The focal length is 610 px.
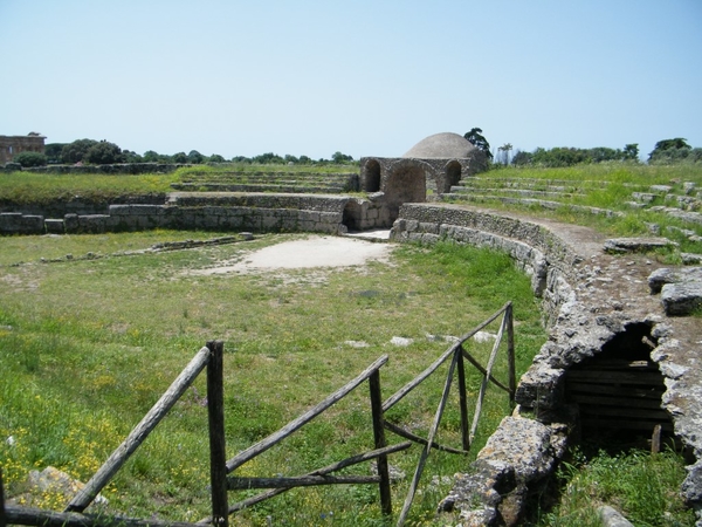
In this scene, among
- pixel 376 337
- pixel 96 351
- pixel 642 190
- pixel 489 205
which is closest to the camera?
pixel 96 351

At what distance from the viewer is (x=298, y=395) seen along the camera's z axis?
734 centimetres

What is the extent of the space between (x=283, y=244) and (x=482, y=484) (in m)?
16.2

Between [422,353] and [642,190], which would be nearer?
[422,353]

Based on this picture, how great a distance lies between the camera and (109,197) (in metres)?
24.1

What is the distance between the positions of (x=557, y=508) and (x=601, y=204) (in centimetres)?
1202

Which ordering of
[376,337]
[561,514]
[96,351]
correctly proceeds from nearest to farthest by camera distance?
1. [561,514]
2. [96,351]
3. [376,337]

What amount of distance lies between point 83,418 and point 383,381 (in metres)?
3.78

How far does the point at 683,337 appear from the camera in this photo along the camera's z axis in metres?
5.38

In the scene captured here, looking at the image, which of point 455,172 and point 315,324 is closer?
point 315,324

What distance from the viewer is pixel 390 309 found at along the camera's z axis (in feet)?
38.8

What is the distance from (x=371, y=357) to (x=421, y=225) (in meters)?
11.4

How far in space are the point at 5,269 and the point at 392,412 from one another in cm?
1264

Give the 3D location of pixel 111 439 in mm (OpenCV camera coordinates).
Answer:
(-1876, 1380, 4762)

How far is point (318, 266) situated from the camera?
645 inches

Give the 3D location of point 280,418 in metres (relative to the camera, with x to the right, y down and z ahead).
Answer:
(-0.78, 1.70, 6.66)

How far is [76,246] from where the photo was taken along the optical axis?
64.6ft

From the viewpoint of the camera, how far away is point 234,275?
15031 millimetres

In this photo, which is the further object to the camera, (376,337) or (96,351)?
(376,337)

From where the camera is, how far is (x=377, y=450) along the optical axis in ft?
13.8

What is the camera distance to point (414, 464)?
5.61m

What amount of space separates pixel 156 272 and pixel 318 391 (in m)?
9.23

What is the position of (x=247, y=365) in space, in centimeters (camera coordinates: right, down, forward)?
(-142, 140, 832)
